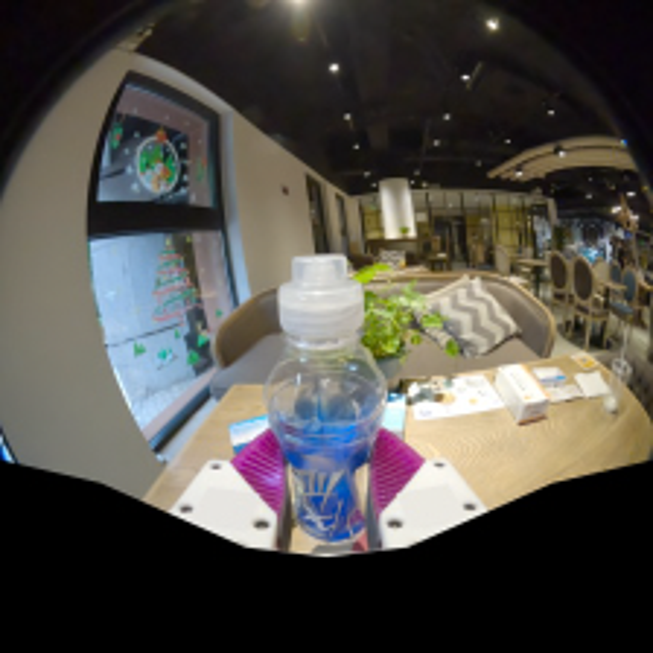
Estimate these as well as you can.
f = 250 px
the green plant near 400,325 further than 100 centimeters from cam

no

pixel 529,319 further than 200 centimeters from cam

no

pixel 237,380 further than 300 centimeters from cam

no

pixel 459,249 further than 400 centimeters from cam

yes

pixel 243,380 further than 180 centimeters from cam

no

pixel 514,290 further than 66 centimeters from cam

yes

